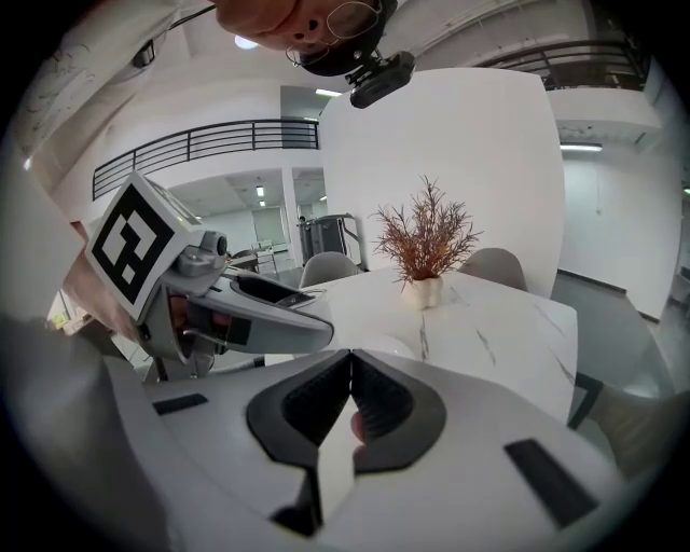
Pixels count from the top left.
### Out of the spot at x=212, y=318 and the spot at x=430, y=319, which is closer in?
The spot at x=212, y=318.

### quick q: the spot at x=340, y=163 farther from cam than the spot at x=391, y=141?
Yes.

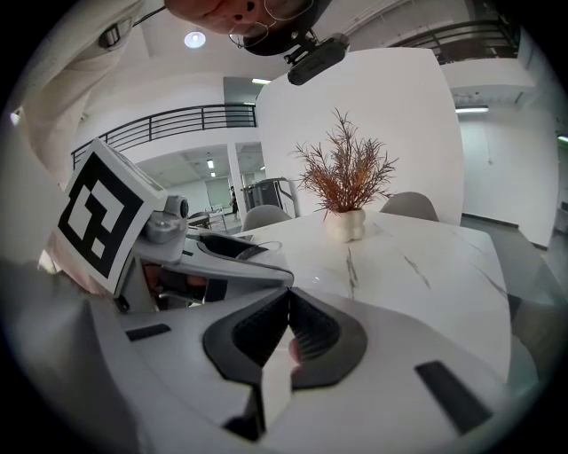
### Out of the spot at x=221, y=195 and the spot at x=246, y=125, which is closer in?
The spot at x=246, y=125.

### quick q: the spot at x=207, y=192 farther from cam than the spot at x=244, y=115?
Yes.

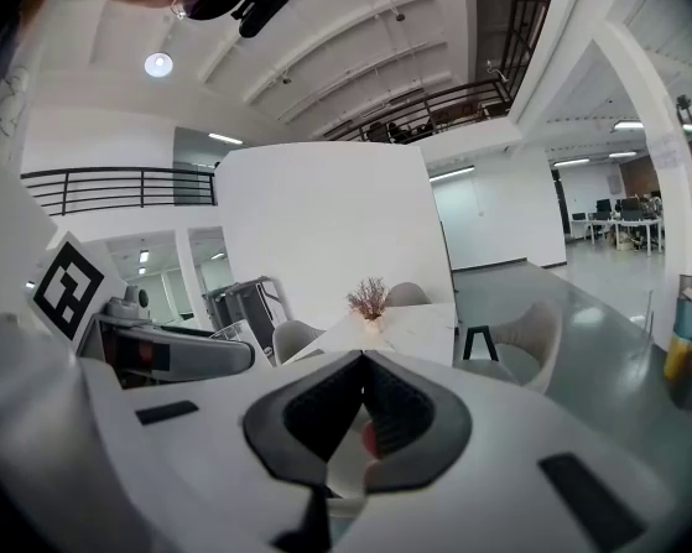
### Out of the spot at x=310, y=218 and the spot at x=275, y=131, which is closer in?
The spot at x=310, y=218.

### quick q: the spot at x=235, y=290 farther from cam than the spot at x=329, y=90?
No.

